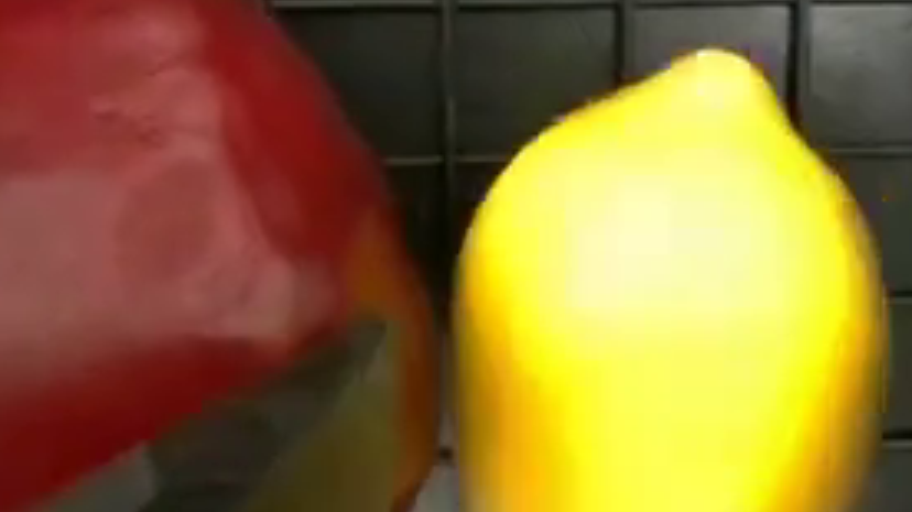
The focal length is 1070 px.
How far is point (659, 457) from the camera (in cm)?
10.8
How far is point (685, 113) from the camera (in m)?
0.115
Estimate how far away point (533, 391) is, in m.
0.111
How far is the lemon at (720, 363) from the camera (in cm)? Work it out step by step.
Actual size ≈ 4.7 cm
Opposite edges: (457, 363), (883, 363)
Size in the image = 883 − 457 = 426 px
Distance = focal length × actual size / size in the image = 1070 × 4.7 / 426 = 11.8 cm
